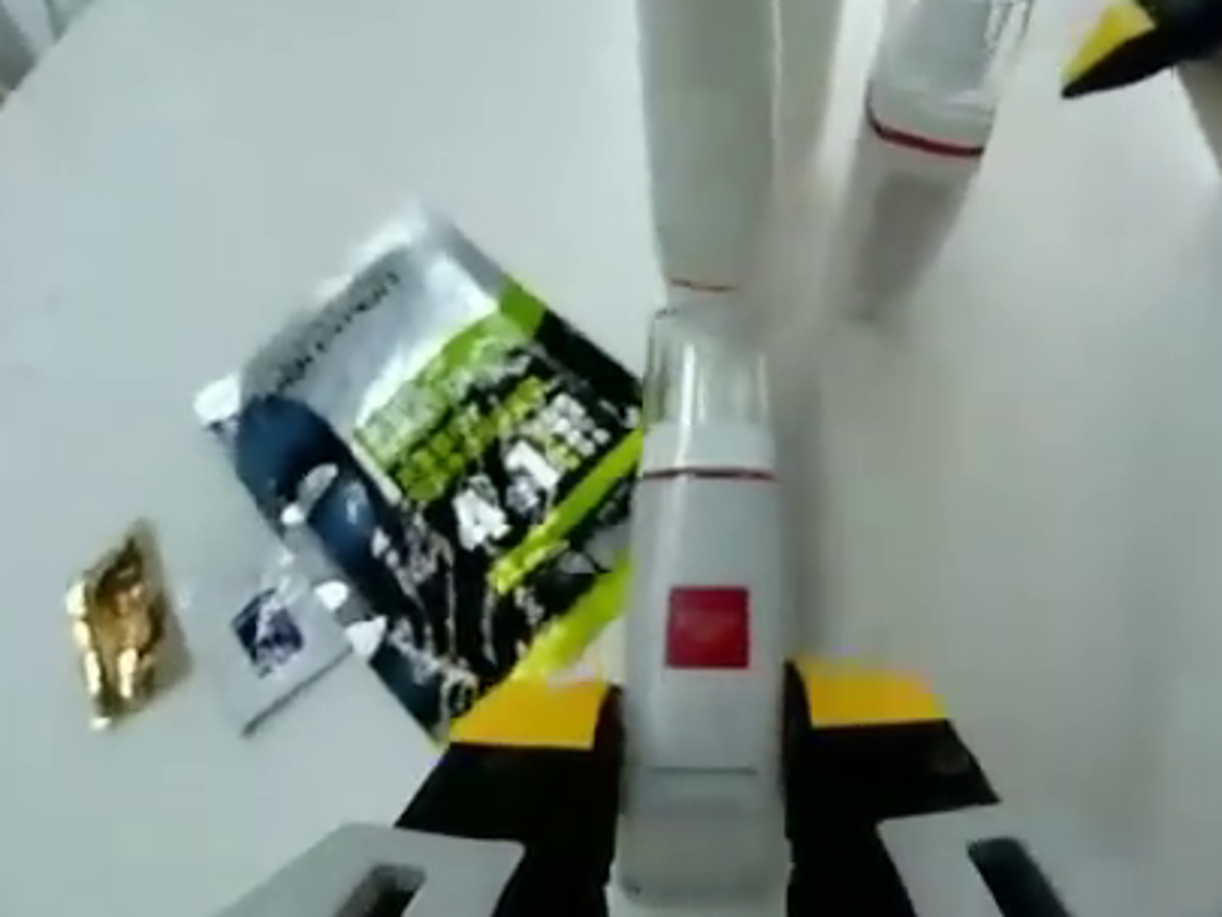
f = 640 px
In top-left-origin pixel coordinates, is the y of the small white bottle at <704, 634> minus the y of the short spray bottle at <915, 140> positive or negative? positive
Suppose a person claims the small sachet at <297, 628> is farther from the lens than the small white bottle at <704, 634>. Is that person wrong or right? right
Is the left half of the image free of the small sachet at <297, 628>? no
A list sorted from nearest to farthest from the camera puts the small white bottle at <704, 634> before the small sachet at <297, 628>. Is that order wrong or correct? correct
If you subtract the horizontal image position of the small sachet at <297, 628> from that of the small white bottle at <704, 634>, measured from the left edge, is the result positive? yes
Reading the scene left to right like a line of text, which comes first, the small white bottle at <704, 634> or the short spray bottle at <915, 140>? the small white bottle
